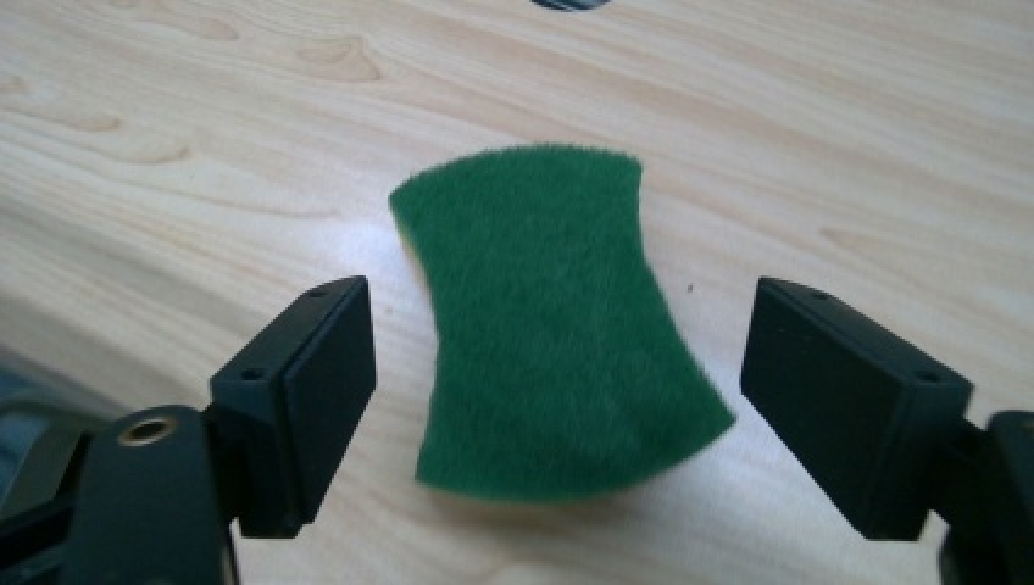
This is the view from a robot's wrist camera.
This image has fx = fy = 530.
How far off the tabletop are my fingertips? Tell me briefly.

I'd estimate 51 mm.

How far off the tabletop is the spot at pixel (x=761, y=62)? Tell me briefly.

Its height is 0 mm.

